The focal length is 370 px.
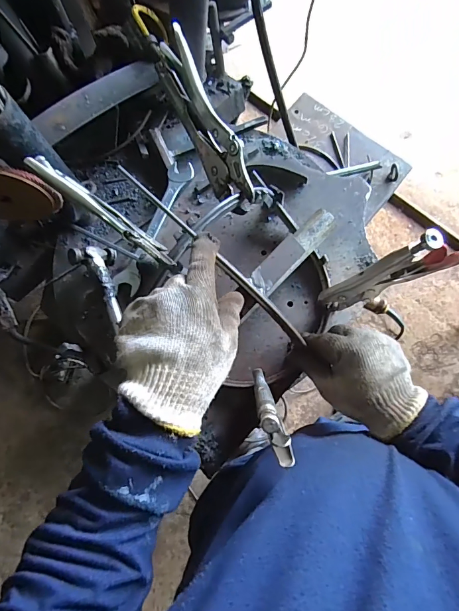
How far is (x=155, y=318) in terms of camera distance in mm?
297

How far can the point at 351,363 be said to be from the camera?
372mm

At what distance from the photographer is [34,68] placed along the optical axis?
54.4cm

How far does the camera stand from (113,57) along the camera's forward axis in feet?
1.861

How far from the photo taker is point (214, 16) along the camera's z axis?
544mm

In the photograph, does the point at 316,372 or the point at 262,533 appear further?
the point at 316,372

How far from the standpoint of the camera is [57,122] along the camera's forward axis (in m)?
0.509

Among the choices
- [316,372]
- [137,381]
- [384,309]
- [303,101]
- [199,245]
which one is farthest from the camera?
[303,101]

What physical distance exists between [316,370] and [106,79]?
509mm

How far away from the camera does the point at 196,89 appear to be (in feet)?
1.346

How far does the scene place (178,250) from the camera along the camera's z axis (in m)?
0.383

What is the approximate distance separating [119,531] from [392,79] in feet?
7.968

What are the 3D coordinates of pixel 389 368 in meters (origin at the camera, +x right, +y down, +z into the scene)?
(0.160, 0.063, 0.373)

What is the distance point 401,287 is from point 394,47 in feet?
5.303

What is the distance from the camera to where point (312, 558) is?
21.3cm

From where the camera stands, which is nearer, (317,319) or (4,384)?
(317,319)

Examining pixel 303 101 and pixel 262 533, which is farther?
pixel 303 101

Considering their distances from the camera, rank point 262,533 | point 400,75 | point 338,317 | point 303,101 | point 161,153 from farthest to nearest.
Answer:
point 400,75, point 303,101, point 161,153, point 338,317, point 262,533

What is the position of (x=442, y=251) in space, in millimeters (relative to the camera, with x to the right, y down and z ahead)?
(174, -44, 306)

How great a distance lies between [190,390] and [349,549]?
14.2 centimetres

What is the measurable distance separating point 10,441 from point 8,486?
143mm

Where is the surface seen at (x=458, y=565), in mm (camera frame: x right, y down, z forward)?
(130, 148, 212)

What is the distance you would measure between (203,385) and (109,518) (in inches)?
4.36
